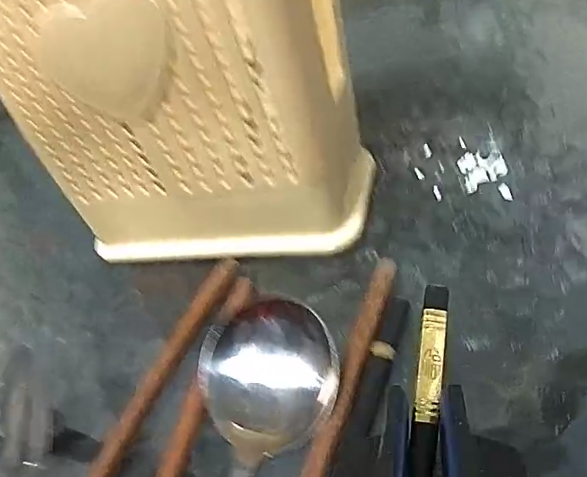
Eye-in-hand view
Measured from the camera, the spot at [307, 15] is 0.150m away.
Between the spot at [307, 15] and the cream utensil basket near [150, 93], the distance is 0.058m.
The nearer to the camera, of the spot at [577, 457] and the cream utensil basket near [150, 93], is the spot at [577, 457].
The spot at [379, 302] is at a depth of 0.174m.
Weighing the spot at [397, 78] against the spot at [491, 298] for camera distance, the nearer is the spot at [491, 298].
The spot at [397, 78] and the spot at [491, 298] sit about 0.173m from each other.
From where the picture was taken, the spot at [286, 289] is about 0.201m away.
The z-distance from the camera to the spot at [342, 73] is 0.189m.
